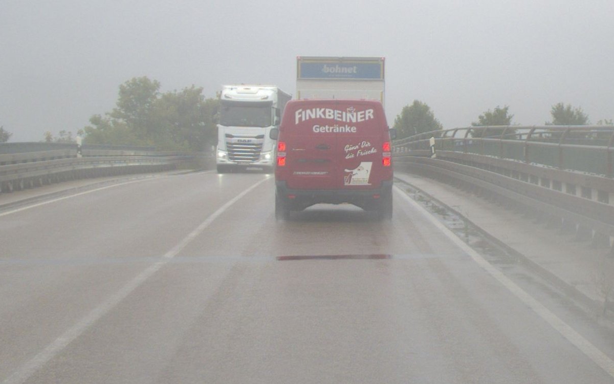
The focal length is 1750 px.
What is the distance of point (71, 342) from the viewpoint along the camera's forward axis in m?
12.1

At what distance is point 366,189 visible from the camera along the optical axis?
2634cm

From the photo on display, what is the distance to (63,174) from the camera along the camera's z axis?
4285 centimetres

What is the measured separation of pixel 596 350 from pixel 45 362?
360 cm

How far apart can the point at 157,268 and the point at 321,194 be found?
8246mm

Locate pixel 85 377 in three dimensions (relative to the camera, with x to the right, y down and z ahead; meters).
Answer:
(-1.31, 1.09, 10.48)

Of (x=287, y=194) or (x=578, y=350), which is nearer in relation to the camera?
(x=578, y=350)

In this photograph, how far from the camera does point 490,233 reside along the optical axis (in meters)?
24.7

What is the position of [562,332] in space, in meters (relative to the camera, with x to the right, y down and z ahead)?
(1.86, 1.02, 12.78)

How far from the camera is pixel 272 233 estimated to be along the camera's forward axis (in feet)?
78.2

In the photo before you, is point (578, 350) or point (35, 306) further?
point (35, 306)

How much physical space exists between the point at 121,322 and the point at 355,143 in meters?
13.1

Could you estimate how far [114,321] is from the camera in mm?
13396

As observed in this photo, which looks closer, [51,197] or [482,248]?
[482,248]

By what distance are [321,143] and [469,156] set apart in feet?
53.4

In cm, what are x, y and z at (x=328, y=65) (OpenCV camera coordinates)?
(62, -357, 4962)

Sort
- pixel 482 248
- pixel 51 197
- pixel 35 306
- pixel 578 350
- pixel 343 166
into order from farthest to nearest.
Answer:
pixel 51 197
pixel 343 166
pixel 482 248
pixel 35 306
pixel 578 350

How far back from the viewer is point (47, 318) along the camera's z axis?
538 inches

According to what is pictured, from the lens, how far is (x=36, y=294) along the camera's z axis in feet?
51.2

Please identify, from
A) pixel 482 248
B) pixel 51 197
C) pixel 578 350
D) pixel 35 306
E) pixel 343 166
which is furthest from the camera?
pixel 51 197

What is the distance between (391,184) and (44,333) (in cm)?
1425

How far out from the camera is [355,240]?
26.4m

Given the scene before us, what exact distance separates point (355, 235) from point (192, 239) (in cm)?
442
